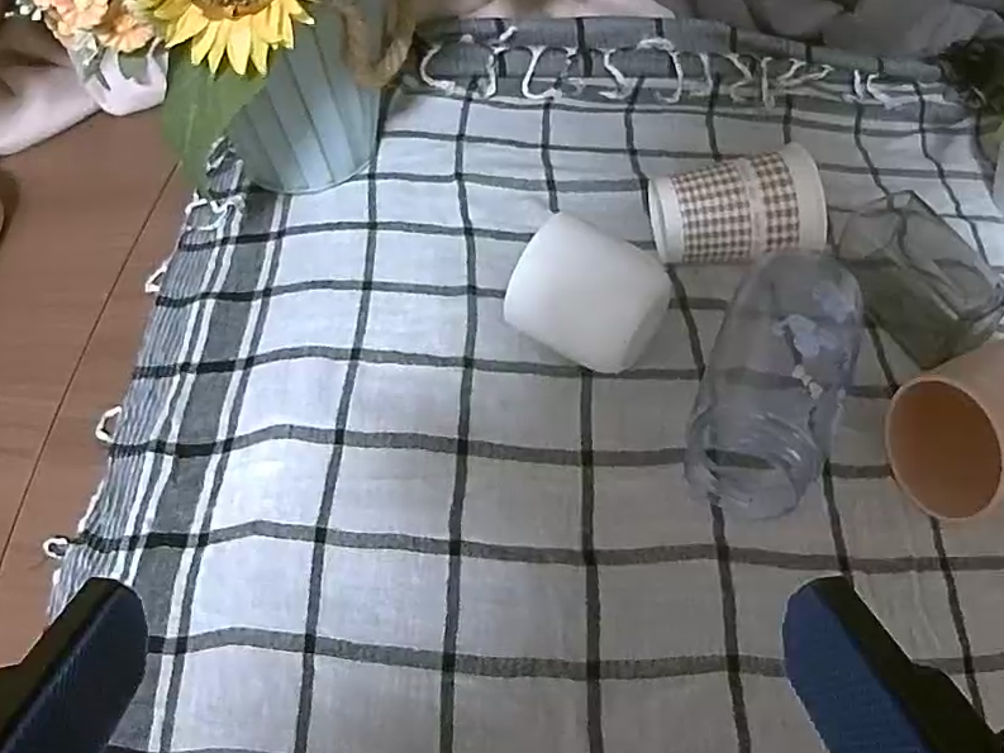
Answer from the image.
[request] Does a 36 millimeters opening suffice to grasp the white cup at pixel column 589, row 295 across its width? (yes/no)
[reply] No.
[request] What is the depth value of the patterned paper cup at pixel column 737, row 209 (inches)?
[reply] ~16.2 inches.
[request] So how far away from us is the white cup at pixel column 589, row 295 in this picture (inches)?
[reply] ~14.5 inches.
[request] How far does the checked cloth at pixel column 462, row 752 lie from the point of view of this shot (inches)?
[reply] ~11.1 inches.
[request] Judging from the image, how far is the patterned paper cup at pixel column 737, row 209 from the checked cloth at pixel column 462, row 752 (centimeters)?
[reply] ~31.3 centimeters.
